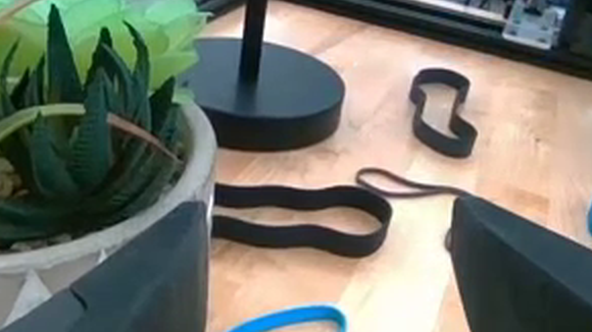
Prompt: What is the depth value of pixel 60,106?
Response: 0.161 m

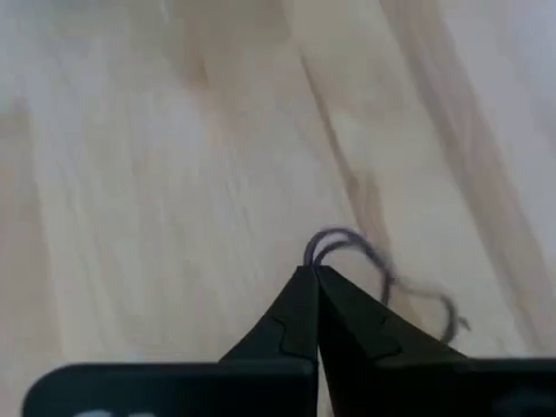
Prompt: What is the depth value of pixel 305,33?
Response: 0.190 m

